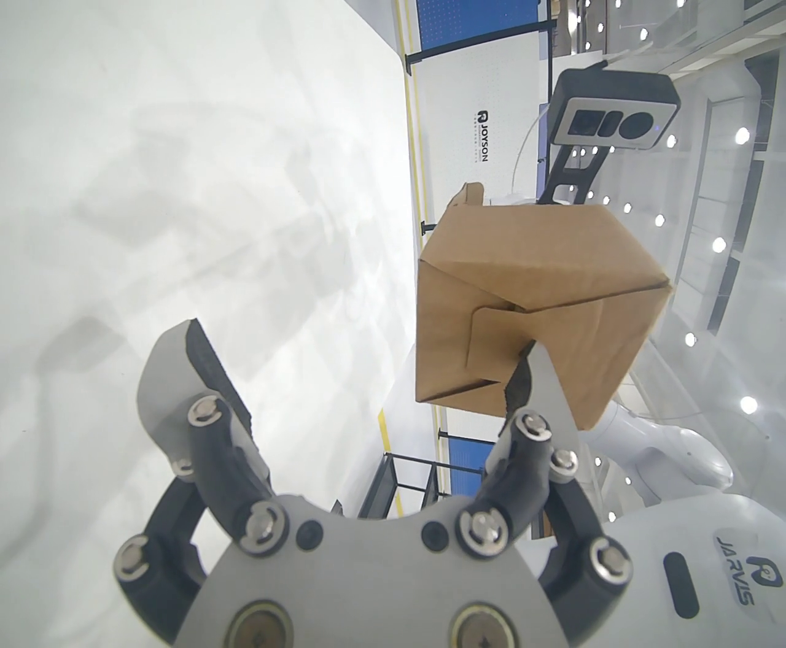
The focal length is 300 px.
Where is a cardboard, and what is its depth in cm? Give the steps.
Pixel: (563, 277)
Edge pixels: (417, 286), (650, 329)
Size in pixels = sqrt((650 - 417)^2 + (329 - 286)^2) = 237 px
True size ≈ 8.3 cm
Distance = focal length * true size / size in pixels = 300 * 8.3 / 237 = 10.5 cm
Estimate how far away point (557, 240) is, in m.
0.114
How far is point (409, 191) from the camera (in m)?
0.628
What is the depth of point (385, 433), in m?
2.297
